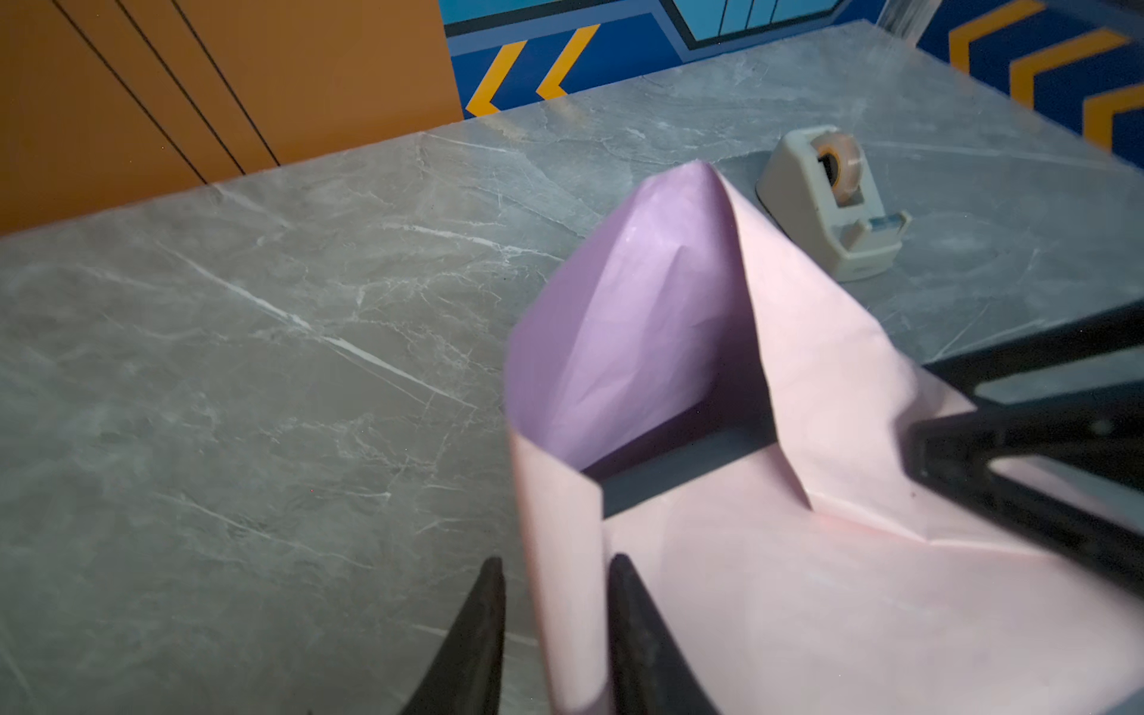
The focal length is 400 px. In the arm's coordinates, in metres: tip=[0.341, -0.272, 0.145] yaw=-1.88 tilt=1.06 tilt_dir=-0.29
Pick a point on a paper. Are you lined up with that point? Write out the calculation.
Paper: pixel (864, 599)
Spot straight below the gripper: (554, 583)
Gap right in the picture ≈ 0.073 m
Gap up in the picture ≈ -0.004 m
Picture right, in the arm's axes = (cos(yaw), sin(yaw)) = (cos(-1.88), sin(-1.88)) = (-0.304, -0.953)
Picture up, in the arm's axes = (-sin(yaw), cos(yaw)) = (0.953, -0.304)
Move = gap right * picture right + gap up * picture up = 0.073 * (-0.304, -0.953) + (-0.004) * (0.953, -0.304) = (-0.026, -0.068) m
New position = tip + move = (0.341, -0.272) + (-0.026, -0.068) = (0.315, -0.340) m
Distance to move = sqrt((-0.026)^2 + (-0.068)^2) = 0.073 m
Lined up (within 0.02 m)? 0.073 >= 0.02, so no
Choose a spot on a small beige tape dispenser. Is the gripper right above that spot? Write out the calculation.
Small beige tape dispenser: pixel (816, 189)
Spot straight below the gripper: (554, 583)
Gap right in the picture ≈ 0.196 m
Gap up in the picture ≈ 0.250 m
Picture right, in the arm's axes = (cos(yaw), sin(yaw)) = (cos(-1.88), sin(-1.88)) = (-0.304, -0.953)
Picture up, in the arm's axes = (-sin(yaw), cos(yaw)) = (0.953, -0.304)
Move = gap right * picture right + gap up * picture up = 0.196 * (-0.304, -0.953) + 0.250 * (0.953, -0.304) = (0.179, -0.263) m
New position = tip + move = (0.341, -0.272) + (0.179, -0.263) = (0.520, -0.535) m
Distance to move = sqrt(0.179^2 + (-0.263)^2) = 0.318 m
Lined up (within 0.02 m)? 0.318 >= 0.02, so no
